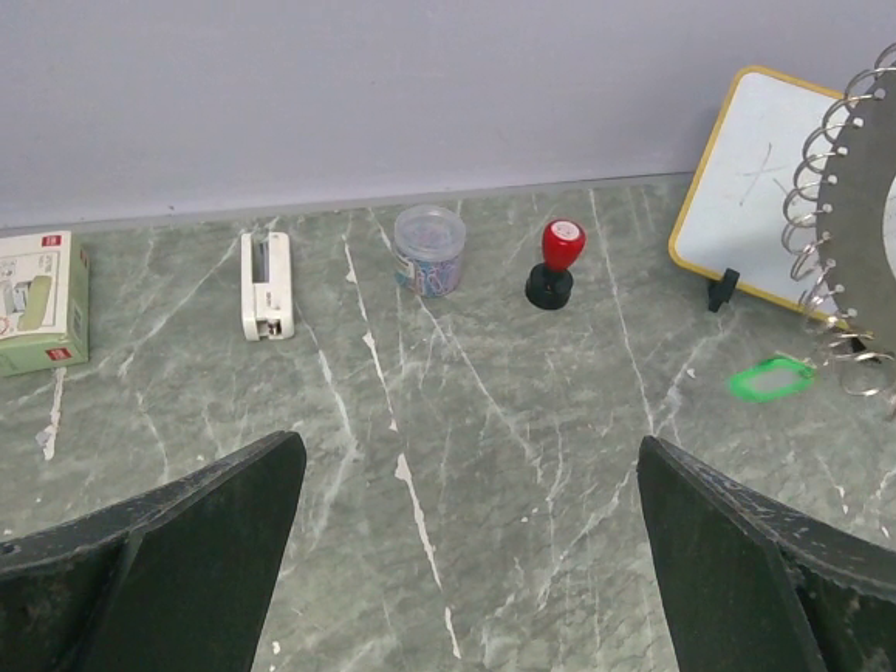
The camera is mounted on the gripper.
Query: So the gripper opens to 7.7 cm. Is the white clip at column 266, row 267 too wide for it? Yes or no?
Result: No.
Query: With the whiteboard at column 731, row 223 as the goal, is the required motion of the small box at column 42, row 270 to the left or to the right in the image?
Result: Right.
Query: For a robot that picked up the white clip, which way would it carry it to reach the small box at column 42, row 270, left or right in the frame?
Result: Left.
